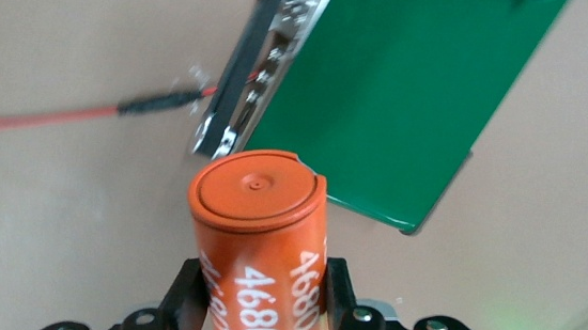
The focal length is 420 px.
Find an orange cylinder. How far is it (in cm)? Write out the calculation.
Pixel: (259, 202)
Endpoints: (201, 264), (325, 262)
Apparent size = sqrt((325 - 201)**2 + (264 - 262)**2) = 124 px
Physical size ~ 4.0 cm
Distance = focal length * physical size / apparent size = 420 * 4.0 / 124 = 13.5 cm
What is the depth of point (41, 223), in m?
0.307
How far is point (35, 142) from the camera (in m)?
0.286
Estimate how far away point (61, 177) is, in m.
0.299
